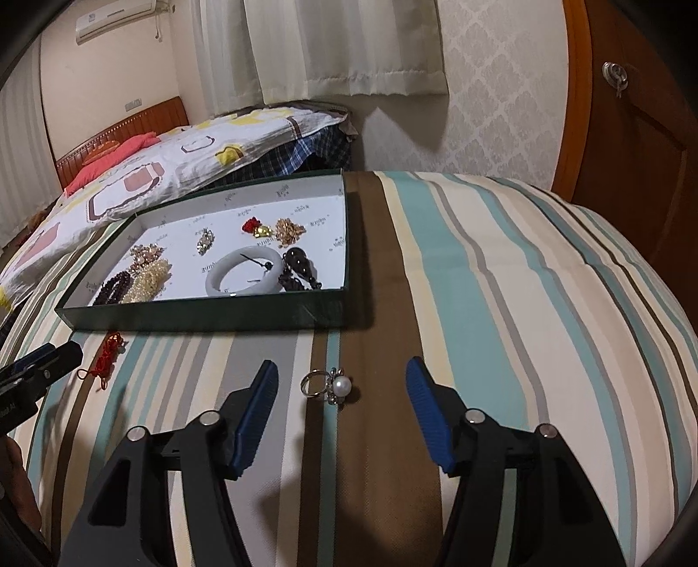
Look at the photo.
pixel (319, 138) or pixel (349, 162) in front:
Pixel (319, 138).
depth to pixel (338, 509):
10cm.
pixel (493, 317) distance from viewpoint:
17cm.
